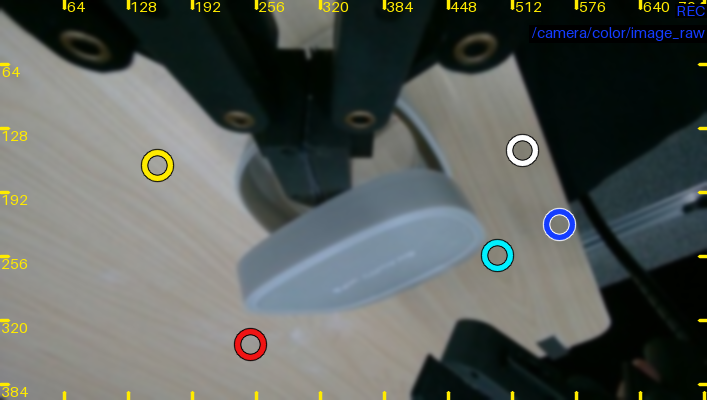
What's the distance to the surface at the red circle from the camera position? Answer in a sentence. It's 36.4 centimetres away.
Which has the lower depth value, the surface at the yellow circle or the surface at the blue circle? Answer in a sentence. The surface at the yellow circle is the nearer one.
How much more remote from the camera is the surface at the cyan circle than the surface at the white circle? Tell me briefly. By about 6.0 centimetres.
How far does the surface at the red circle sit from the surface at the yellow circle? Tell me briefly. Estimated: 21.1 centimetres.
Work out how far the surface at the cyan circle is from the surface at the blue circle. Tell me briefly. 5.5 centimetres or so.
